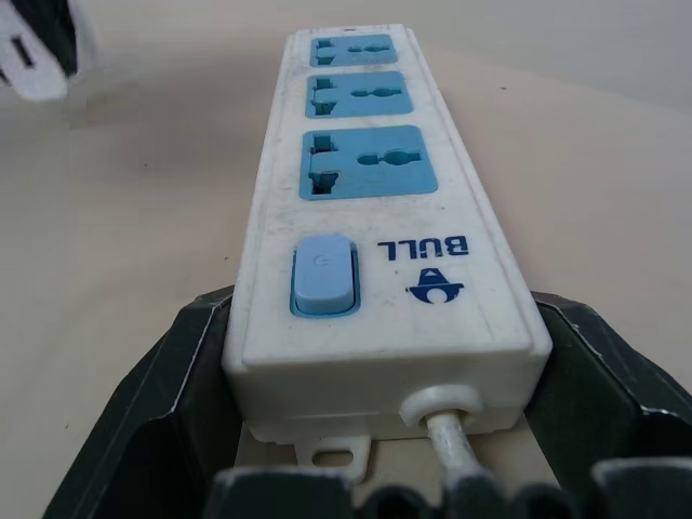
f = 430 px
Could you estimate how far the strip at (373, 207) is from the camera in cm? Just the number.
9.4
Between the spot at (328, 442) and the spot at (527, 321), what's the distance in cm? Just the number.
4.5
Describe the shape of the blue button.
It is a rectangle with rounded corners.
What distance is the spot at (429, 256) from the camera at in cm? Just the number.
8.2
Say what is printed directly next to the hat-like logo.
The word "BULL" is printed next to the logo, appearing upside down.
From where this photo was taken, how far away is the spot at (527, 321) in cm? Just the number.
7.1
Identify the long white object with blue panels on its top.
It is a power strip.
